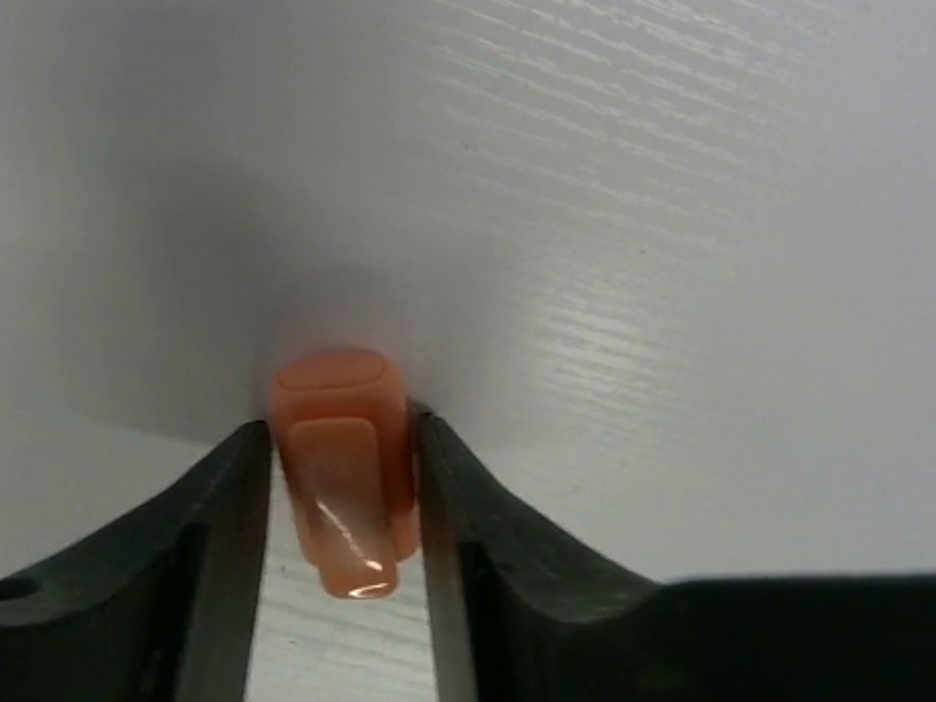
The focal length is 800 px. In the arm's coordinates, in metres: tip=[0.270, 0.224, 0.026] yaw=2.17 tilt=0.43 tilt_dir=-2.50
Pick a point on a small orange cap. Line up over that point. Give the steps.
Small orange cap: at (347, 473)
Going straight down, the gripper lands at: (342, 436)
Error right in the image ≈ 0.002 m
Error up in the image ≈ 0.001 m
Image right, in the arm's axes = (cos(yaw), sin(yaw)) = (cos(2.17), sin(2.17)) = (-0.564, 0.826)
Image up, in the arm's axes = (-sin(yaw), cos(yaw)) = (-0.826, -0.564)
Move = error right × image right + error up × image up = 0.002 × (-0.564, 0.826) + 0.001 × (-0.826, -0.564) = (-0.002, 0.001) m
New position = tip + move = (0.270, 0.224) + (-0.002, 0.001) = (0.268, 0.225) m
Distance to move = √((-0.002)² + 0.001²) = 0.002 m
Lined up before moving (within 0.02 m)? 0.002 < 0.02, so yes
